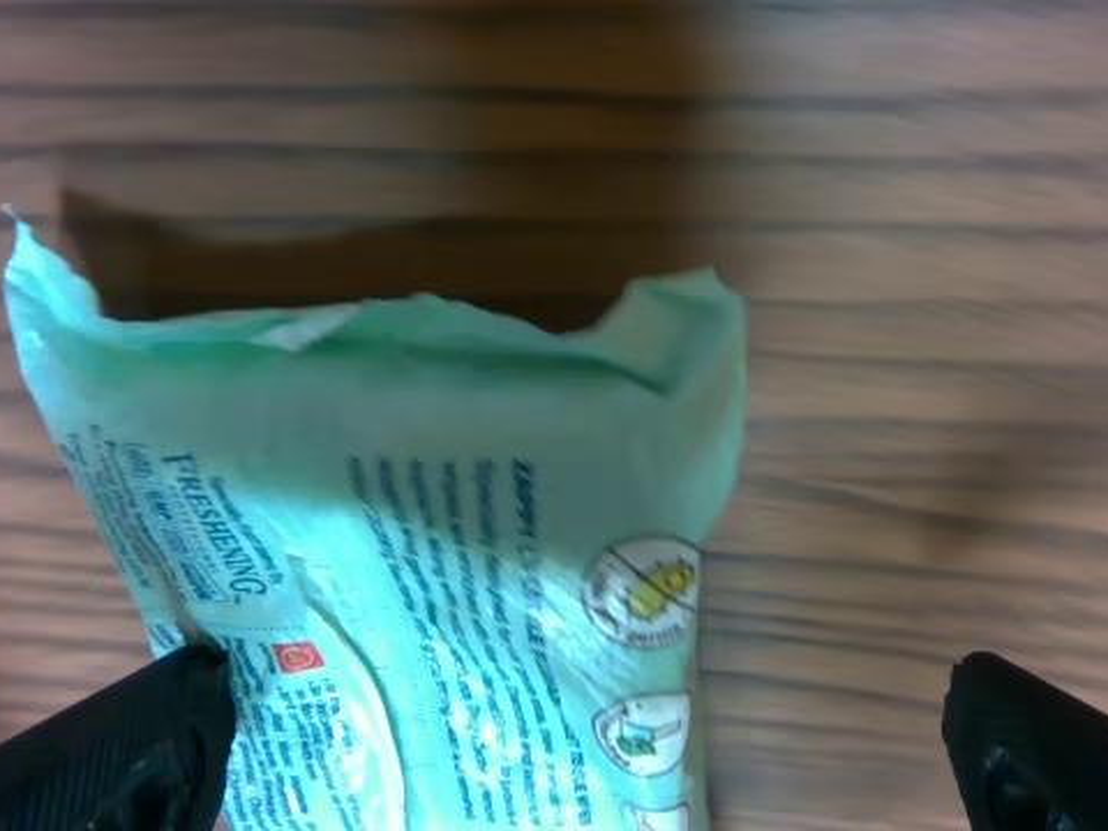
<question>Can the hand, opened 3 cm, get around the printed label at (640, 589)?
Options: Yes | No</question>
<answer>Yes</answer>
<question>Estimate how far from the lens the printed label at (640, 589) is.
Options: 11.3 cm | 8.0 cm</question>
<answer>8.0 cm</answer>
